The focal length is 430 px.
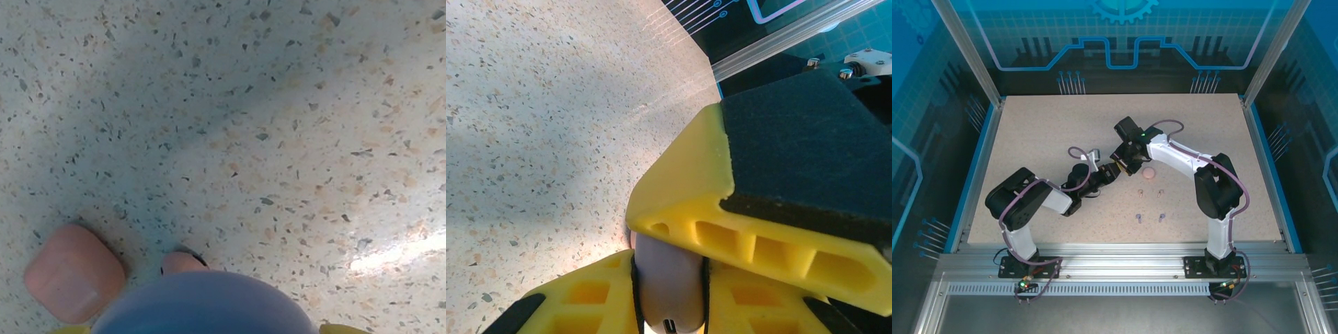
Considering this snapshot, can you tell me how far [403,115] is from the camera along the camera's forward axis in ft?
0.444

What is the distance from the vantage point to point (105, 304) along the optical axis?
0.209m

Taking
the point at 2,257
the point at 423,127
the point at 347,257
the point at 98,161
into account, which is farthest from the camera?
the point at 2,257

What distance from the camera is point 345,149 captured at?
147mm

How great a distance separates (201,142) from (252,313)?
101 millimetres

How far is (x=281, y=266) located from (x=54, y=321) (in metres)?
0.165

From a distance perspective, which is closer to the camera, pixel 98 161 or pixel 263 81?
pixel 263 81

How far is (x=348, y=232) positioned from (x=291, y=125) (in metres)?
0.046

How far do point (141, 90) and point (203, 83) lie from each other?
2.7 centimetres

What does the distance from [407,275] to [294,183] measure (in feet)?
0.174

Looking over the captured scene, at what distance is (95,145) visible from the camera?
18.6 centimetres

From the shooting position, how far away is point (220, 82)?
152 millimetres

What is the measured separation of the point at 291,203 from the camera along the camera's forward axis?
16.2 centimetres

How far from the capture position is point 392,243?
0.154 metres

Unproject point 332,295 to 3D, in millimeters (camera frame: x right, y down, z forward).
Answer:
(44, 52, 173)

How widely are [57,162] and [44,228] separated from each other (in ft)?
0.151

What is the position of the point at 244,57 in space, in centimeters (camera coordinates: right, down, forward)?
(0.7, -3.6, 14.6)

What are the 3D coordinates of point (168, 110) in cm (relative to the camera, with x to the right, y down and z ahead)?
(-2.1, -2.2, 16.5)

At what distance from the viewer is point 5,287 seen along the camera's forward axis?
0.264 meters

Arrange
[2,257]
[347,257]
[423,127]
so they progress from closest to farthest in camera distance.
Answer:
1. [423,127]
2. [347,257]
3. [2,257]

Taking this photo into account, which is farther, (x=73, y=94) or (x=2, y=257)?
(x=2, y=257)

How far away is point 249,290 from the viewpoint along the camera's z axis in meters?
0.076

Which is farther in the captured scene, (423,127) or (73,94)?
(73,94)
